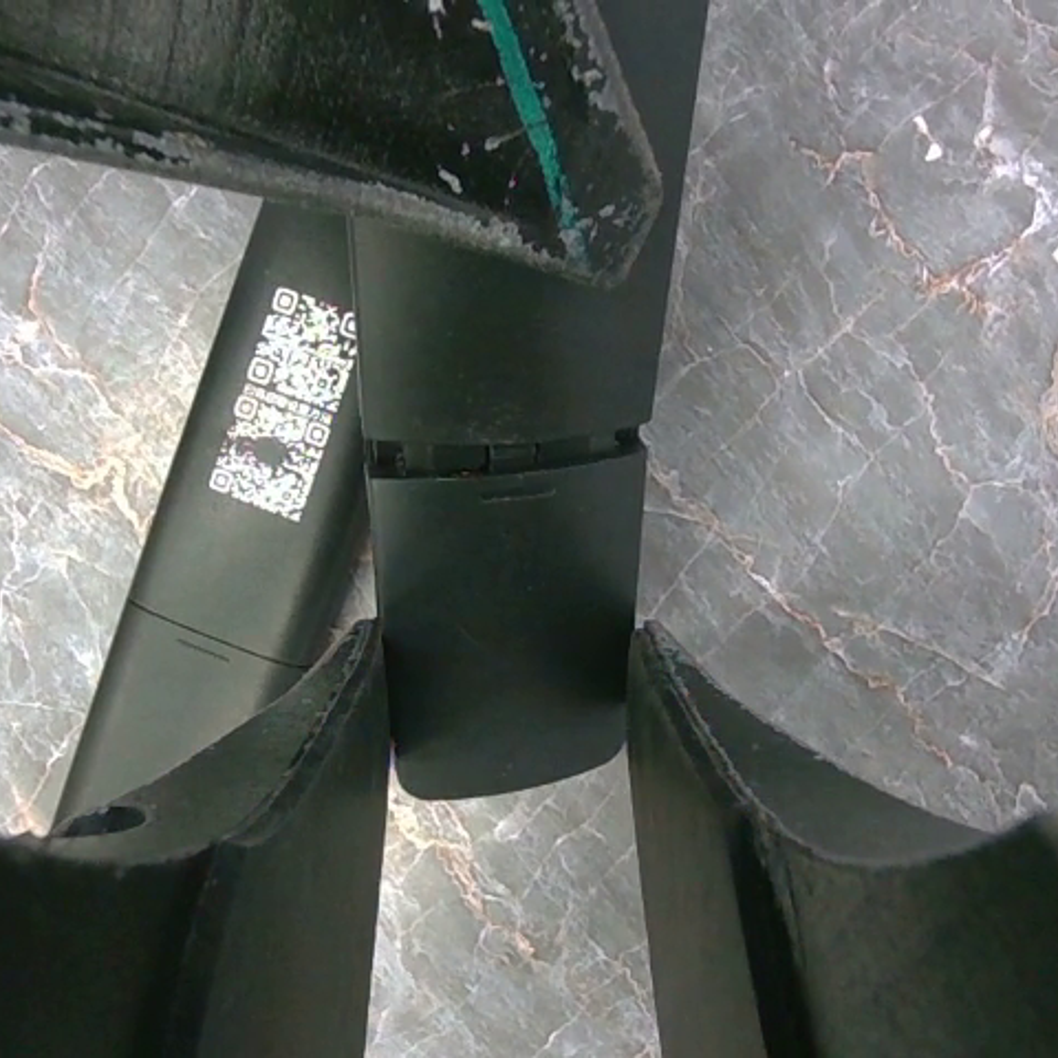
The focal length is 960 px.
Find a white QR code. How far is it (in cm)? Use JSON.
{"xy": [303, 362], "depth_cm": 17.7}
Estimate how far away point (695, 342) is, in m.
0.188
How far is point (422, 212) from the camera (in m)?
0.094
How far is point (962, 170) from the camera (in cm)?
18.3
